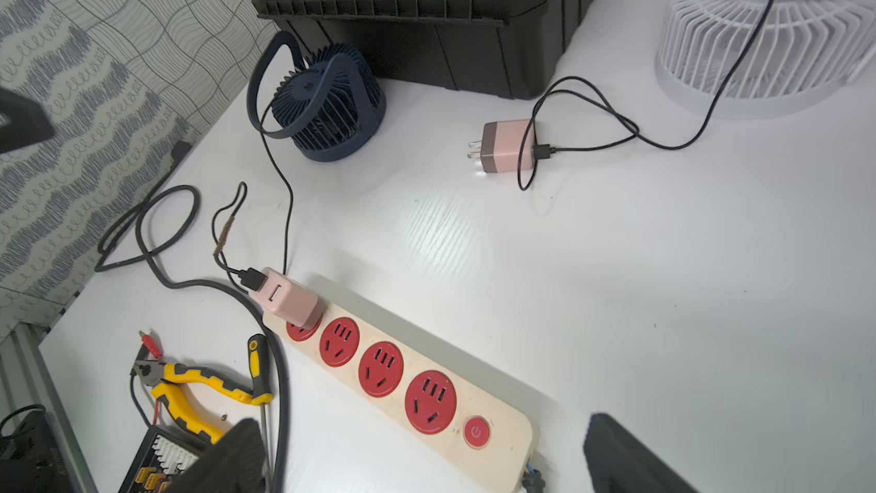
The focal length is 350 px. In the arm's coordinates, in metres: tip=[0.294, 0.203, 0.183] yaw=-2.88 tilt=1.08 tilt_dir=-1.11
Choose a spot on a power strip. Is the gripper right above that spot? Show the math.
Power strip: pixel (483, 435)
Where the gripper would land: (506, 463)
Offset right in the image ≈ -0.013 m
Offset up in the image ≈ 0.014 m
Image right, in the arm's axes = (cos(yaw), sin(yaw)) = (cos(-2.88), sin(-2.88)) = (-0.966, -0.259)
Image up, in the arm's axes = (-sin(yaw), cos(yaw)) = (0.259, -0.966)
Move = offset right * image right + offset up * image up = -0.013 * (-0.966, -0.259) + 0.014 * (0.259, -0.966) = (0.016, -0.010) m
Goal = tip + move = (0.294, 0.203) + (0.016, -0.010) = (0.310, 0.193) m
Distance to move = sqrt(0.016^2 + (-0.010)^2) = 0.019 m
Lined up (within 0.02 m)? 0.019 < 0.02, so yes
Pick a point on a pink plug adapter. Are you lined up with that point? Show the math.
Pink plug adapter: pixel (282, 297)
Where the gripper would land: (506, 463)
Offset right in the image ≈ -0.148 m
Offset up in the image ≈ 0.100 m
Image right, in the arm's axes = (cos(yaw), sin(yaw)) = (cos(-2.88), sin(-2.88)) = (-0.966, -0.259)
Image up, in the arm's axes = (-sin(yaw), cos(yaw)) = (0.259, -0.966)
Move = offset right * image right + offset up * image up = -0.148 * (-0.966, -0.259) + 0.100 * (0.259, -0.966) = (0.169, -0.058) m
Goal = tip + move = (0.294, 0.203) + (0.169, -0.058) = (0.463, 0.145) m
Distance to move = sqrt(0.169^2 + (-0.058)^2) = 0.179 m
Lined up (within 0.02 m)? 0.179 >= 0.02, so no
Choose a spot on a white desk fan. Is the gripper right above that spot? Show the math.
White desk fan: pixel (828, 31)
Where the gripper would land: (506, 463)
Offset right in the image ≈ 0.240 m
Offset up in the image ≈ 0.221 m
Image right, in the arm's axes = (cos(yaw), sin(yaw)) = (cos(-2.88), sin(-2.88)) = (-0.966, -0.259)
Image up, in the arm's axes = (-sin(yaw), cos(yaw)) = (0.259, -0.966)
Move = offset right * image right + offset up * image up = 0.240 * (-0.966, -0.259) + 0.221 * (0.259, -0.966) = (-0.175, -0.276) m
Goal = tip + move = (0.294, 0.203) + (-0.175, -0.276) = (0.119, -0.073) m
Distance to move = sqrt((-0.175)^2 + (-0.276)^2) = 0.327 m
Lined up (within 0.02 m)? 0.327 >= 0.02, so no
